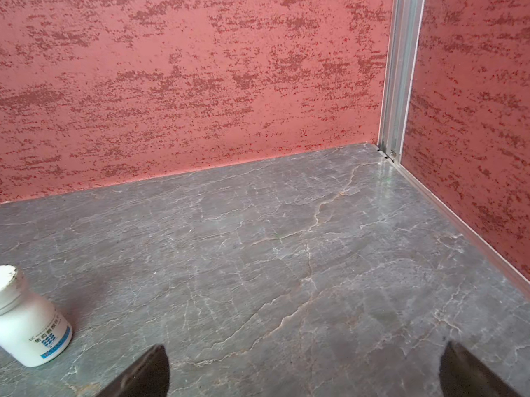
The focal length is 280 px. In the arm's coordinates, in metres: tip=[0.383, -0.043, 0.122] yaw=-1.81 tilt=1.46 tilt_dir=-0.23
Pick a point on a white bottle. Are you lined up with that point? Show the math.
White bottle: at (31, 330)
Spot straight below the gripper: below the image
Offset right in the image ~ -0.200 m
Offset up in the image ~ 0.071 m
Image right, in the arm's axes = (cos(yaw), sin(yaw)) = (cos(-1.81), sin(-1.81)) = (-0.237, -0.972)
Image up, in the arm's axes = (-sin(yaw), cos(yaw)) = (0.972, -0.237)
Move = offset right * image right + offset up * image up = -0.200 * (-0.237, -0.972) + 0.071 * (0.972, -0.237) = (0.116, 0.178) m
Goal = tip + move = (0.383, -0.043) + (0.116, 0.178) = (0.499, 0.135) m
Distance to move = sqrt(0.116**2 + 0.178**2) = 0.212 m
Lined up (within 0.02 m)? 0.212 >= 0.02, so no
